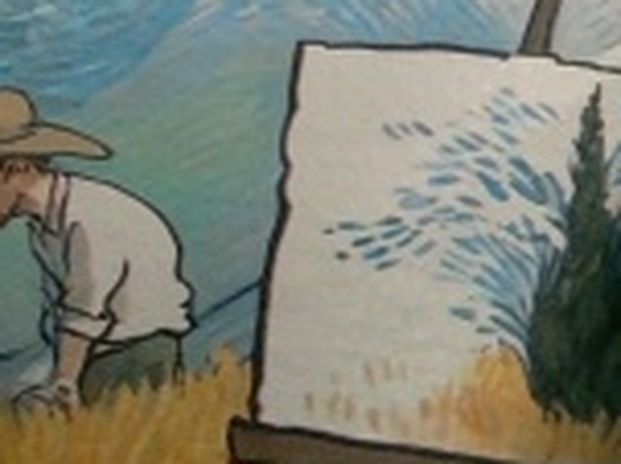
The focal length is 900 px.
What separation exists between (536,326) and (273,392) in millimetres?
25

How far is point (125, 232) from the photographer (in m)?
0.082

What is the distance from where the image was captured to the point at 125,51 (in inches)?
3.41

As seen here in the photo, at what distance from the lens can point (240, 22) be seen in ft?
0.291

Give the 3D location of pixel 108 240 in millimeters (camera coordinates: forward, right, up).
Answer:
(82, -19, -1)

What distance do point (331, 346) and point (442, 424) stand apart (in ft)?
0.039

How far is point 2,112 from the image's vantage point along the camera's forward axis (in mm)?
84

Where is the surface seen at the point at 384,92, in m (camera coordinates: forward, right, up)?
(0.088, 0.007, 0.014)

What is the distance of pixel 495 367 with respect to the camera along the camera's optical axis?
0.083m

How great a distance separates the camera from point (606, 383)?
0.275 ft

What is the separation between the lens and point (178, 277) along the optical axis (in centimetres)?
8.2

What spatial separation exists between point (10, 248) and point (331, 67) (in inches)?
1.40

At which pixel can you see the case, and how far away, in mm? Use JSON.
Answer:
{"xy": [289, 158], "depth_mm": 86}

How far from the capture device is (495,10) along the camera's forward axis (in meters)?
0.090

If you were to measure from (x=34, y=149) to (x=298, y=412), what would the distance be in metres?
0.035
